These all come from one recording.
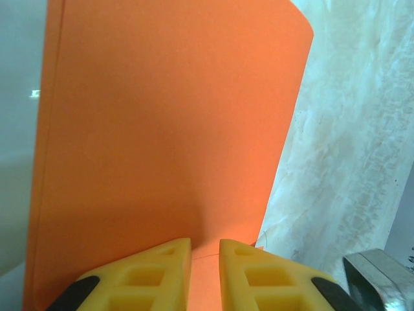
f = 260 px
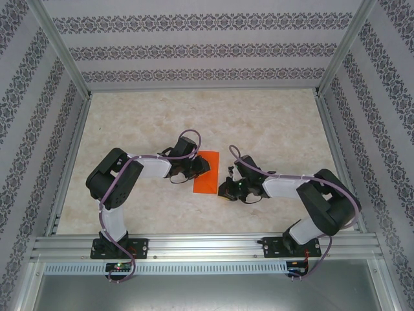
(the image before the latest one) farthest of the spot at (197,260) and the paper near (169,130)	spot at (197,260)
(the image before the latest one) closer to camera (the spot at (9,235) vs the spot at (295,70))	spot at (9,235)
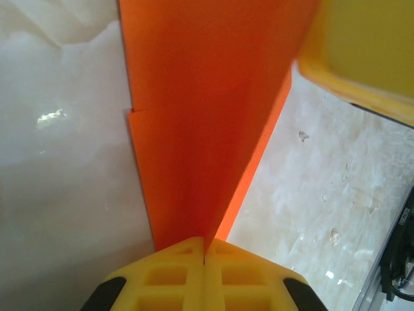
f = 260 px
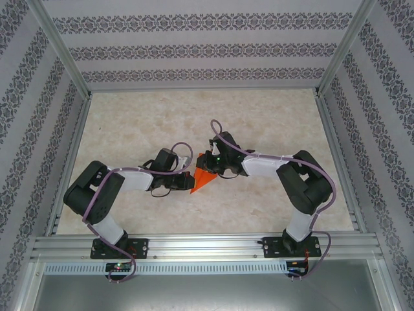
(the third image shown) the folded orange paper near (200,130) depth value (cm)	8.9
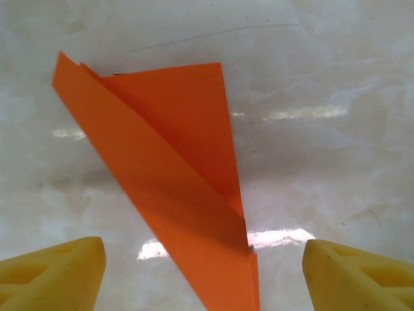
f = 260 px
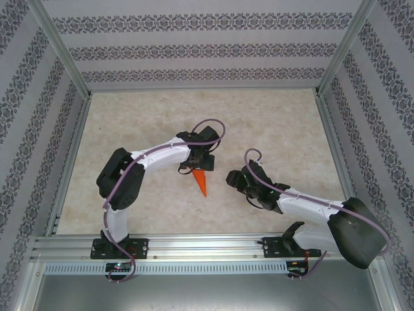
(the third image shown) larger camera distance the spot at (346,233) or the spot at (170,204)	spot at (346,233)
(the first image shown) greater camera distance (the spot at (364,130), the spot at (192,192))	spot at (364,130)
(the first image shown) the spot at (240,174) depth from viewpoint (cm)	10.2
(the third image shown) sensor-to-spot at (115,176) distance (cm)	7.6
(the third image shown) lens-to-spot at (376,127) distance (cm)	25.2
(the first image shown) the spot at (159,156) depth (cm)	7.4
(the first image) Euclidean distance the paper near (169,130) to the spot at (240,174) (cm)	4.1
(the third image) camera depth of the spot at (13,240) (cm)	6.1
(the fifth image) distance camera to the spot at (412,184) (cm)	13.5
